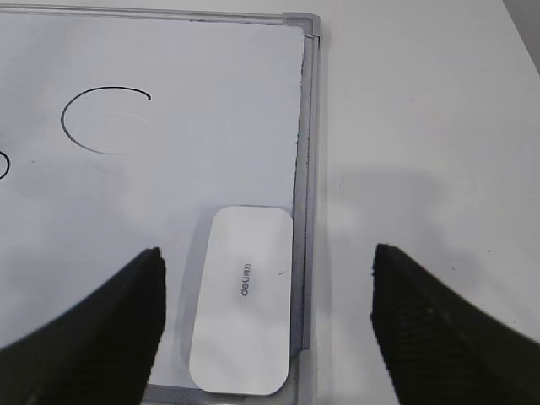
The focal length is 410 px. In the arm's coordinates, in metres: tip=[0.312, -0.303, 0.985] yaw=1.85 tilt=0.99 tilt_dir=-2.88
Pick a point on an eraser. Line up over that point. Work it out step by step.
Eraser: pixel (243, 299)
Going straight down, the gripper lands at: (256, 366)
Gap right in the picture ≈ -0.008 m
Gap up in the picture ≈ 0.041 m
Picture right, in the arm's axes = (cos(yaw), sin(yaw)) = (cos(1.85), sin(1.85)) = (-0.276, 0.961)
Picture up, in the arm's axes = (-sin(yaw), cos(yaw)) = (-0.961, -0.276)
Move = gap right × picture right + gap up × picture up = -0.008 × (-0.276, 0.961) + 0.041 × (-0.961, -0.276) = (-0.037, -0.019) m
Goal = tip + move = (0.312, -0.303) + (-0.037, -0.019) = (0.275, -0.322) m
Distance to move = √((-0.037)² + (-0.019)²) = 0.042 m
Lined up before moving (within 0.02 m)? 0.042 ≥ 0.02, so no
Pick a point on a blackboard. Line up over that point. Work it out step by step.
Blackboard: pixel (305, 152)
Going straight down, the gripper lands at: (256, 366)
Gap right in the picture ≈ 0.048 m
Gap up in the picture ≈ 0.195 m
Picture right, in the arm's axes = (cos(yaw), sin(yaw)) = (cos(1.85), sin(1.85)) = (-0.276, 0.961)
Picture up, in the arm's axes = (-sin(yaw), cos(yaw)) = (-0.961, -0.276)
Move = gap right × picture right + gap up × picture up = 0.048 × (-0.276, 0.961) + 0.195 × (-0.961, -0.276) = (-0.201, -0.008) m
Goal = tip + move = (0.312, -0.303) + (-0.201, -0.008) = (0.111, -0.311) m
Distance to move = √((-0.201)² + (-0.008)²) = 0.201 m
Lined up before moving (within 0.02 m)? 0.201 ≥ 0.02, so no
